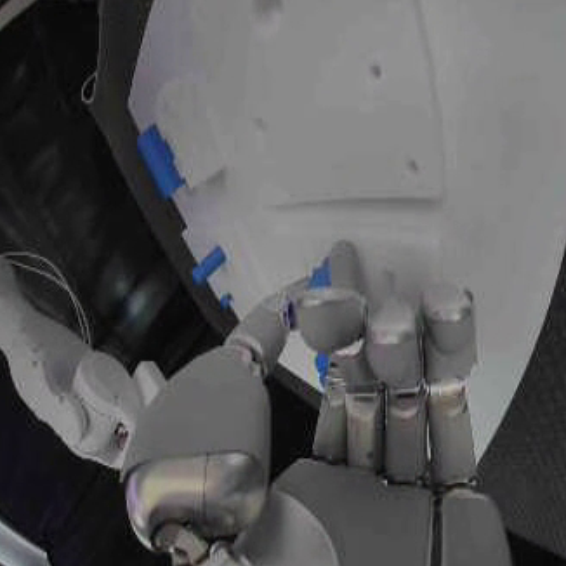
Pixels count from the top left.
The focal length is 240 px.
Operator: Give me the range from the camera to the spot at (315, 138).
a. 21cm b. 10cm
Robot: b.
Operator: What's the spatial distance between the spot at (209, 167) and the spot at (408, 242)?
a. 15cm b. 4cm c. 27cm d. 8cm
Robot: a.
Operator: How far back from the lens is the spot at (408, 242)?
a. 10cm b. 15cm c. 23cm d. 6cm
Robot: a.
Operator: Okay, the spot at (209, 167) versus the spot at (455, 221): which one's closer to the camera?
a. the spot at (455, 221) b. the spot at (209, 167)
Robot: a.
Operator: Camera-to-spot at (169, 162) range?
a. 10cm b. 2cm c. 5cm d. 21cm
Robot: d.
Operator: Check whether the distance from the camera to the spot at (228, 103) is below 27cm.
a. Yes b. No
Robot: a.
